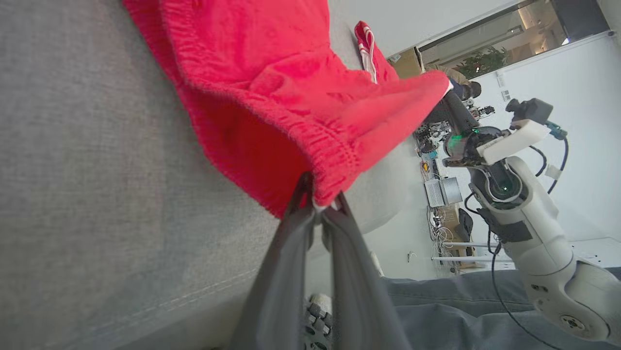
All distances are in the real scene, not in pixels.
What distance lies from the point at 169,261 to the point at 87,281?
0.033 meters

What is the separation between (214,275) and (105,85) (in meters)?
0.112

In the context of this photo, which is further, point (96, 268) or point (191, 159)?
point (191, 159)

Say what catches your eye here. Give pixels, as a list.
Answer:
- gathered band [271, 73]

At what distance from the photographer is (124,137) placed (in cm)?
10.8

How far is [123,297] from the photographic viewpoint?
0.099m

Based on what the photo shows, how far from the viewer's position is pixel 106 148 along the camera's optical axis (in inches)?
4.00

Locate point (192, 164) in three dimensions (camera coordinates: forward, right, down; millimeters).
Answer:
(135, -67, -2)

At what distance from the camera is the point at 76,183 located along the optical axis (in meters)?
0.092

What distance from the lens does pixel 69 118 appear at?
0.092 metres

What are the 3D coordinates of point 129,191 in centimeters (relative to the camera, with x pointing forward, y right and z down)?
(10.7, -8.3, 1.0)

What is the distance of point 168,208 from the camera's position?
121mm

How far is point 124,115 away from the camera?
10.9 cm

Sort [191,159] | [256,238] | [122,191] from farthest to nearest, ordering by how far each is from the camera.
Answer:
[256,238], [191,159], [122,191]

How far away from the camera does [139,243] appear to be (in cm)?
10.8

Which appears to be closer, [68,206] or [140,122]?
[68,206]

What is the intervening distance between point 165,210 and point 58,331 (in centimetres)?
5.9
